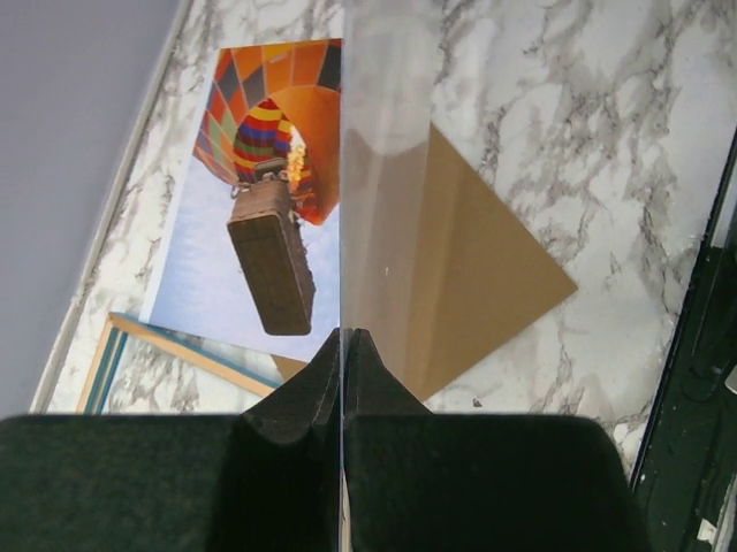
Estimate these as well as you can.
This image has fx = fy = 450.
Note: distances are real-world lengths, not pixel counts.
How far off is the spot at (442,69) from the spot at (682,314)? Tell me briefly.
approx 13.7 inches
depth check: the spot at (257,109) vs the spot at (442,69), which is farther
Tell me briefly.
The spot at (257,109) is farther.
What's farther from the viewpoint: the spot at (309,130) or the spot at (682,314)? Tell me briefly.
the spot at (309,130)
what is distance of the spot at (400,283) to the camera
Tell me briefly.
Somewhere near 18.8 inches.
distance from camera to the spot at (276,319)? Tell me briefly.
20.7 inches.
